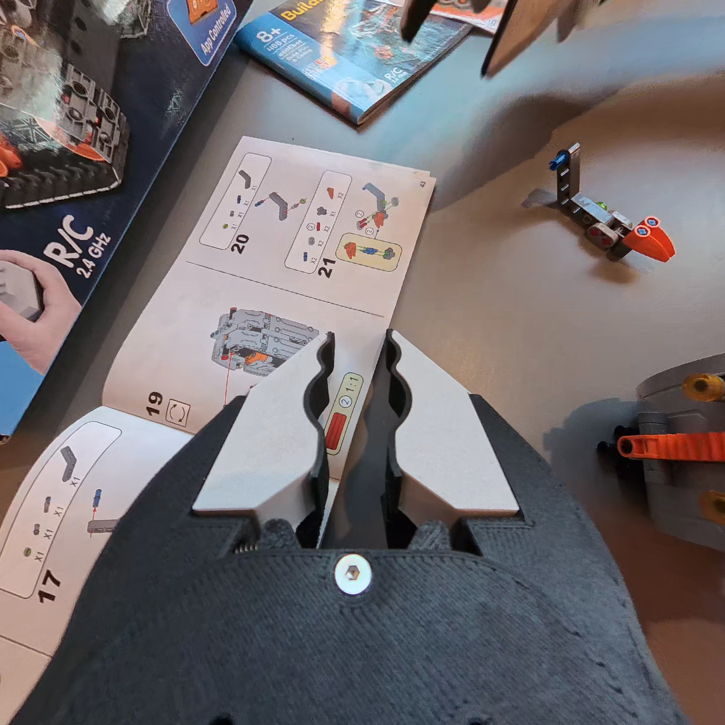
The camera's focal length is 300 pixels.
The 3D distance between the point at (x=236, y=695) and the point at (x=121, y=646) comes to 2 cm.
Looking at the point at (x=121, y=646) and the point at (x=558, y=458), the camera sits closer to the point at (x=121, y=646).
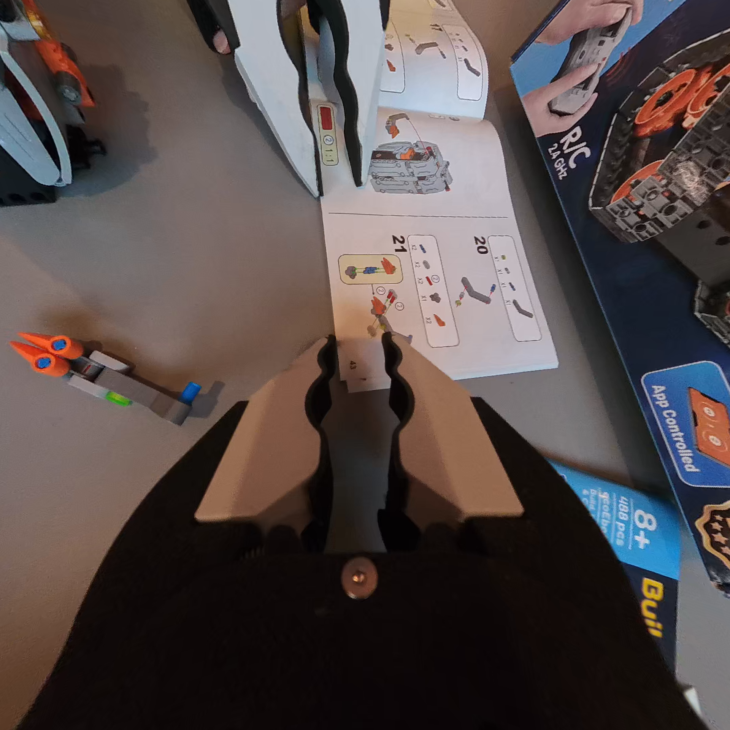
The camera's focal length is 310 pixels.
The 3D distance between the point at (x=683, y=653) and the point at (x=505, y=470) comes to 18 cm.
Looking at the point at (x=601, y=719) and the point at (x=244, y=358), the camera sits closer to the point at (x=601, y=719).
